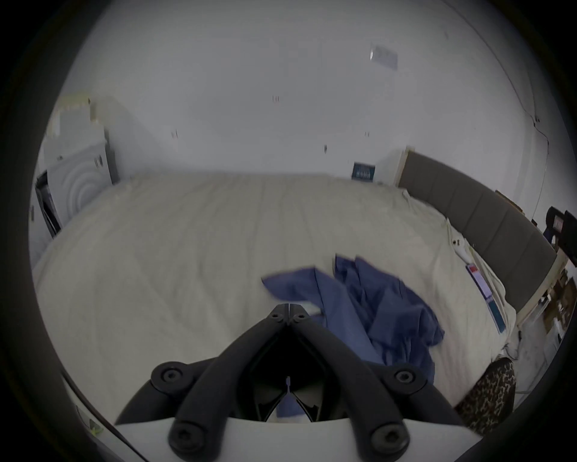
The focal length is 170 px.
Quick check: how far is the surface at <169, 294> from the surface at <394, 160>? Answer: 1.437 metres
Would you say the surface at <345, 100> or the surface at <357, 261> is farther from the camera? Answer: the surface at <345, 100>
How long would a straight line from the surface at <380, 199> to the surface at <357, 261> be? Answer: 0.562 metres
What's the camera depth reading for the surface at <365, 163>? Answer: 1.051 metres
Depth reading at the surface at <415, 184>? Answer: 0.859 metres
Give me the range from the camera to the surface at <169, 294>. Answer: 0.264 metres
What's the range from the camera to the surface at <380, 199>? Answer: 0.776 metres
